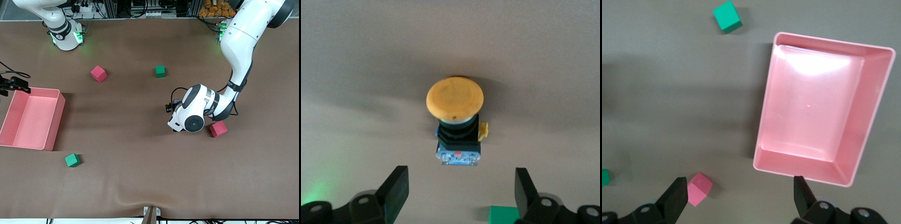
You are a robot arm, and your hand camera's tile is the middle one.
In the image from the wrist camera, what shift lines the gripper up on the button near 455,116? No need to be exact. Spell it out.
Left: zero inches / up: two inches.
